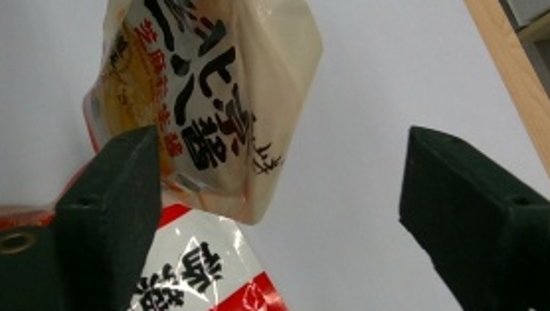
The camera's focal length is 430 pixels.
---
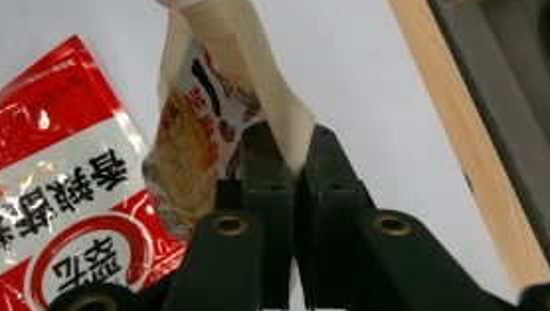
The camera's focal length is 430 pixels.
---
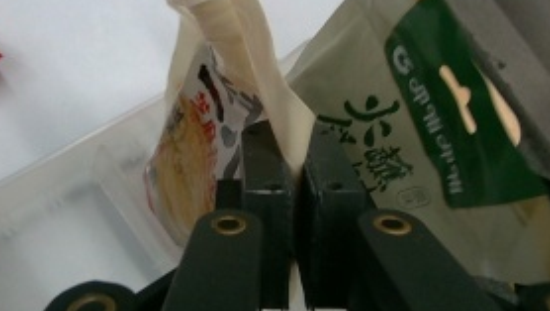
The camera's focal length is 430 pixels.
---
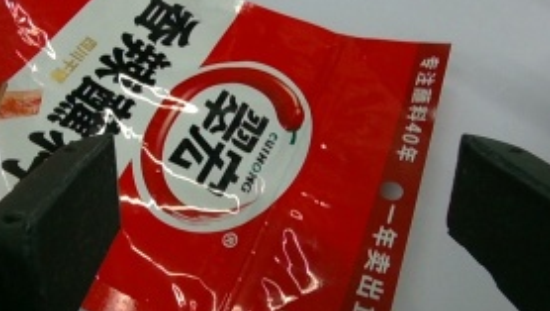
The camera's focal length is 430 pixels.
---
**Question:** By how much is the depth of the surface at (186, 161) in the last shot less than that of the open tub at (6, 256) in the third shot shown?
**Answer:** 5.2cm.

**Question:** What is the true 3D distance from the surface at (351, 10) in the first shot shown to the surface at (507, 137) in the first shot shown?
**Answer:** 18.7cm.

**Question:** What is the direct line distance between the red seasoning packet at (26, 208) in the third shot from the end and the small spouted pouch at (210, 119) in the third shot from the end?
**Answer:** 21.2cm.

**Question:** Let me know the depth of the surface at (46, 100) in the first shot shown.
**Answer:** 26.1cm.

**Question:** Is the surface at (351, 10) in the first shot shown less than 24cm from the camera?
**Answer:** No.

